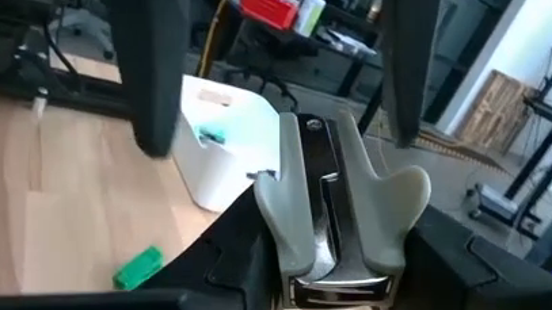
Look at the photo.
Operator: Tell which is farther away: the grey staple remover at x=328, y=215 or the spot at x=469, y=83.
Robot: The spot at x=469, y=83 sits farther back.
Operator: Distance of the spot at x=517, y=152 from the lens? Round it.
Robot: Depth: 5.2 meters.
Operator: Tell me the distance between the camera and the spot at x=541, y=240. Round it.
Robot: Somewhere near 2.7 meters.
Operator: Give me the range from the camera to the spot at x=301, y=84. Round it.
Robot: 4.4 meters, roughly.
